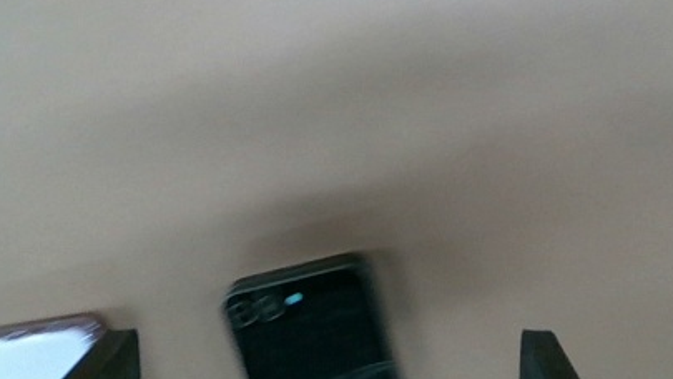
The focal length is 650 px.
Q1. Which is horizontally closer to the right edge of the image, the black phone seen at (316, 348) or the pale-lilac phone seen at (19, 376)?
A1. The black phone.

Q2. After mirroring the image top-to-bottom, on which side of the gripper, right or left, would the pale-lilac phone seen at (19, 376) sit?
A2. Left.

